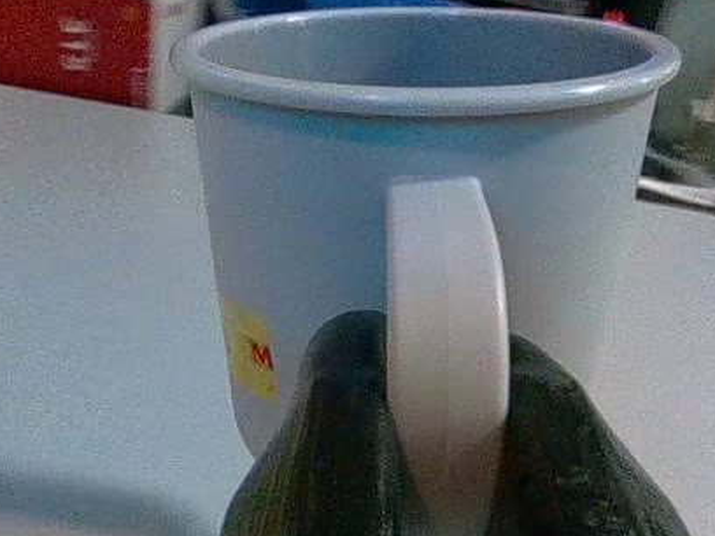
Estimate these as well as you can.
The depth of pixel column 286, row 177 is 102mm.
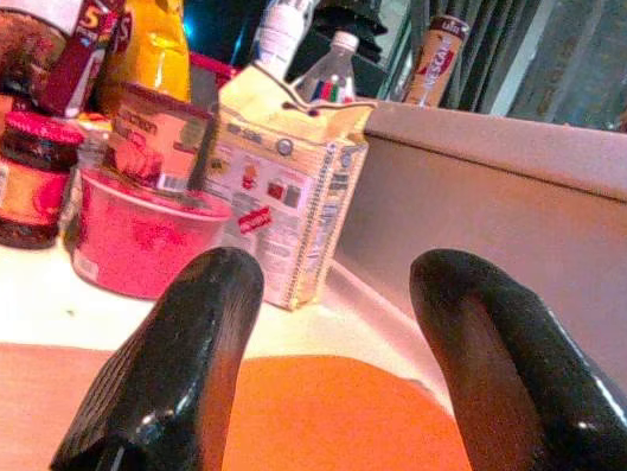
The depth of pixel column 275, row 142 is 427mm.
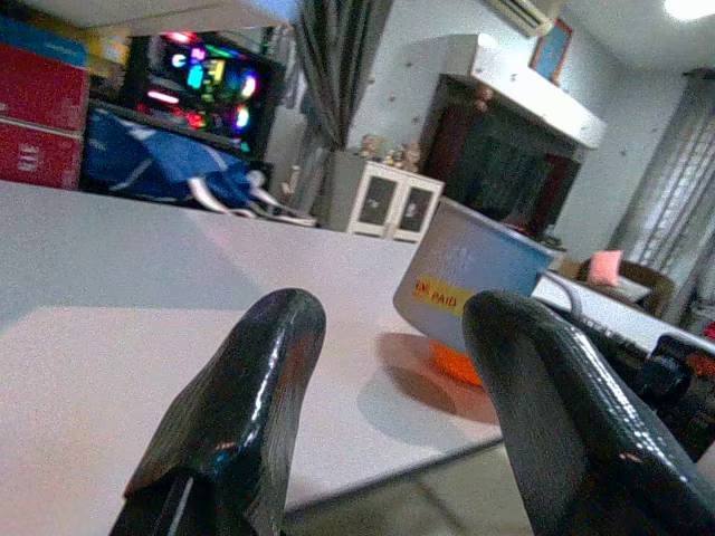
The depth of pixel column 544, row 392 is 70mm.
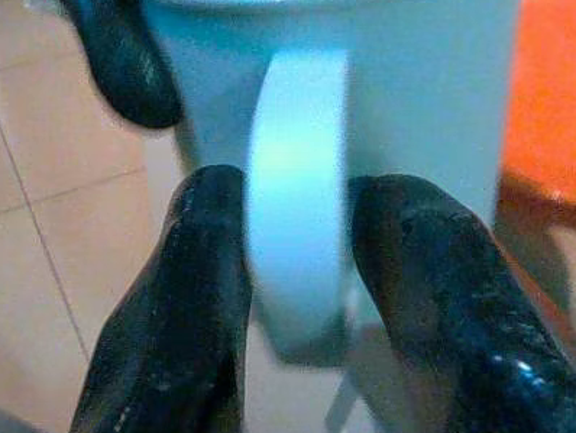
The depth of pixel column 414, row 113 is 102mm.
